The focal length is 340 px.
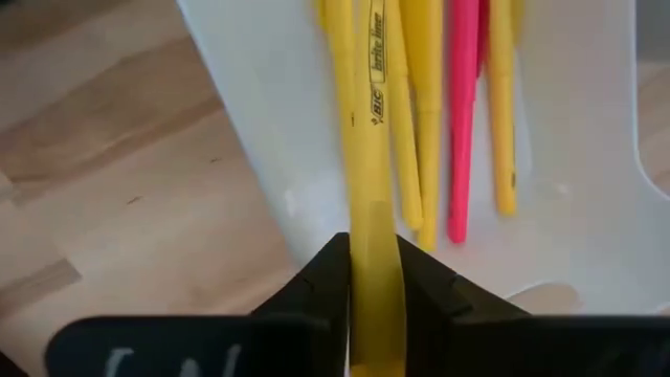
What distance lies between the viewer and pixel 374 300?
0.262 ft

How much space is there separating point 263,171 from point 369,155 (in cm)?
8.4

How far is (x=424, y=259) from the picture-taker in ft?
0.277

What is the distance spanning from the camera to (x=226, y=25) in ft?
0.448

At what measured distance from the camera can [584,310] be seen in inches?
9.22

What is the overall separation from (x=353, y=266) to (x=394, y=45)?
3.96 inches

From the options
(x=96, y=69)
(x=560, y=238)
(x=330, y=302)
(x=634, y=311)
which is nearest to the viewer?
(x=330, y=302)

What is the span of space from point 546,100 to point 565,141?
0.031 m

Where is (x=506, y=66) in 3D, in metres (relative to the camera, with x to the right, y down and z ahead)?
(0.077, -0.058, 0.155)

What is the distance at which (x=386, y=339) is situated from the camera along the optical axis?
8.0 centimetres

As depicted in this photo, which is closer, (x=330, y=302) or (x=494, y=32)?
(x=330, y=302)

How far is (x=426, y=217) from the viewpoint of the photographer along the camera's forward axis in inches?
6.84

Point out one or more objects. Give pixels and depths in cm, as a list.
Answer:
- yellow marker (363,126): 8.9 cm

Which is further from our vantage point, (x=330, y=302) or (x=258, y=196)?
(x=258, y=196)

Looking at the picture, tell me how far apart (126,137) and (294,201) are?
0.079 meters

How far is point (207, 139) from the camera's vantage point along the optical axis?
152 millimetres

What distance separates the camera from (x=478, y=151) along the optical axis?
0.176 m

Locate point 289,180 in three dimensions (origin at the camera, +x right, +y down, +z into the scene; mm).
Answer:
(-23, -5, 161)
